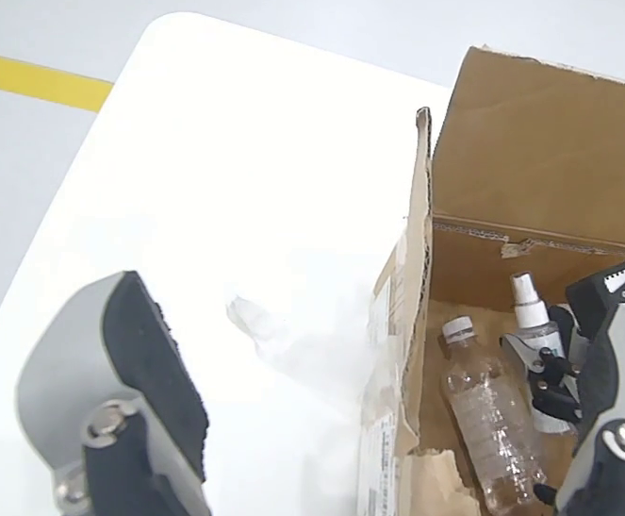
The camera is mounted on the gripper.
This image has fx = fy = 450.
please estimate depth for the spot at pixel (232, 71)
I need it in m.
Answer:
0.56 m
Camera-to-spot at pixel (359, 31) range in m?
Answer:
1.45 m
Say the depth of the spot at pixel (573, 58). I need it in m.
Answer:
1.54 m
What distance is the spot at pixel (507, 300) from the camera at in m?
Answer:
0.43 m
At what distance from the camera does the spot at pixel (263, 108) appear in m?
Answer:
0.54 m
